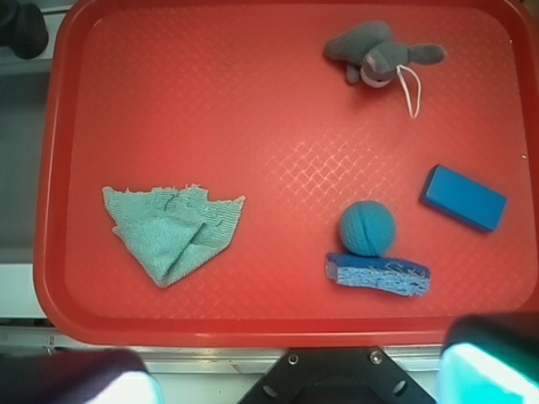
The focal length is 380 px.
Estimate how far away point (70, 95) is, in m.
0.307
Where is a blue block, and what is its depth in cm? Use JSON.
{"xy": [464, 196], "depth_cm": 28.9}
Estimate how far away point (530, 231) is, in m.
0.302
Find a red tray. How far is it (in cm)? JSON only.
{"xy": [69, 112], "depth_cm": 30.6}
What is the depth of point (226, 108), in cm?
30.9
